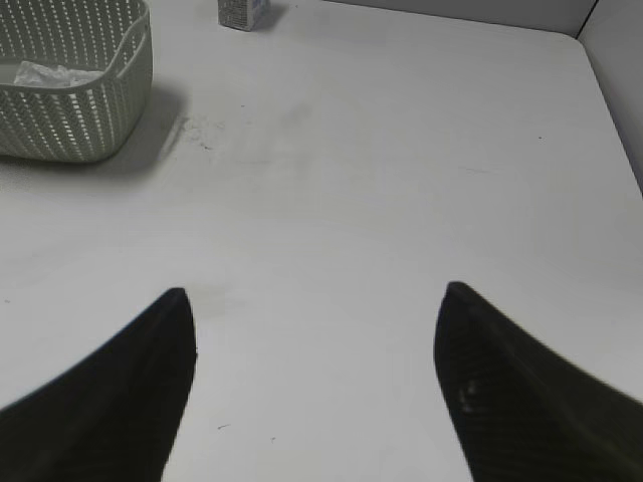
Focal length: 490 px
The basket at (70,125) is located 0.333 metres from the end effector's fingertips.
